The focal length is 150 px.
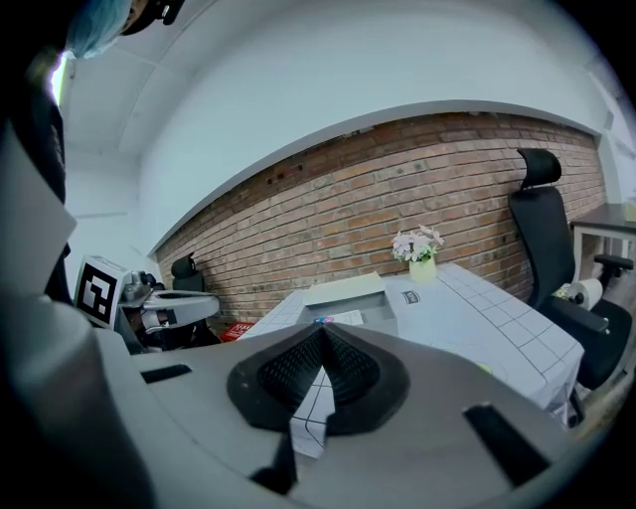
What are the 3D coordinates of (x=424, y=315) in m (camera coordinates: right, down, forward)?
(0.267, 0.162, 0.318)

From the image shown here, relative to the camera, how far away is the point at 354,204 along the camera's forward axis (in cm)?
66.6

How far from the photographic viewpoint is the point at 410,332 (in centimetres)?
28.5

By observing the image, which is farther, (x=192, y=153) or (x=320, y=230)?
(x=192, y=153)

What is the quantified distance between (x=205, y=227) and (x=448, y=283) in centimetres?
152.5

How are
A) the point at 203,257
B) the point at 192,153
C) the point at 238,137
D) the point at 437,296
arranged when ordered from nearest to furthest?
the point at 437,296
the point at 238,137
the point at 192,153
the point at 203,257

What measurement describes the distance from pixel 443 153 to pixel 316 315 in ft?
2.833

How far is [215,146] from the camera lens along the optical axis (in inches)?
28.26

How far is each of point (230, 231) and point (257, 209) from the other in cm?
29.3

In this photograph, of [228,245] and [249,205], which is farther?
[228,245]

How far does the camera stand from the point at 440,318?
0.931 ft

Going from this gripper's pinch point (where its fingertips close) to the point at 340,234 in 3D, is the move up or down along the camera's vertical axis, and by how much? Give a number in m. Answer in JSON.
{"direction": "up", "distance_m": 0.136}

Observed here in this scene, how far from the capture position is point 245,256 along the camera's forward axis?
0.925m

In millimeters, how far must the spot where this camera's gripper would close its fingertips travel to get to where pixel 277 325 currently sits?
462

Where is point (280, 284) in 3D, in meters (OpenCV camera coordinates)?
(-0.230, 0.198, 0.867)

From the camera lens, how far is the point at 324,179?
2.267 feet

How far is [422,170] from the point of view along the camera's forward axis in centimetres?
54.3

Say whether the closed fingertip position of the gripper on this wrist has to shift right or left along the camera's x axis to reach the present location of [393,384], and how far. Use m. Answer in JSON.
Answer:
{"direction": "right", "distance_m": 0.034}

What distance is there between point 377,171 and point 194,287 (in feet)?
4.590

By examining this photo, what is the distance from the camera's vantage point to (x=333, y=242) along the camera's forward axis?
72.5cm

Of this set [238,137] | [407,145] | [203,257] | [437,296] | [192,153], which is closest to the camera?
[437,296]

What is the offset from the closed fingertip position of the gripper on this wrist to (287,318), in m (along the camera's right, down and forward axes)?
(-0.112, 0.199, 0.423)

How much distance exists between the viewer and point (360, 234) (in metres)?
0.678

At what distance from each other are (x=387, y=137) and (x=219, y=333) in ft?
6.616

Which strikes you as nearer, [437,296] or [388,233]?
[437,296]

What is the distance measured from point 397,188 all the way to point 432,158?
0.226m

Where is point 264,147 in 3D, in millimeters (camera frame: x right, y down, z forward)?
(-260, -496, 611)
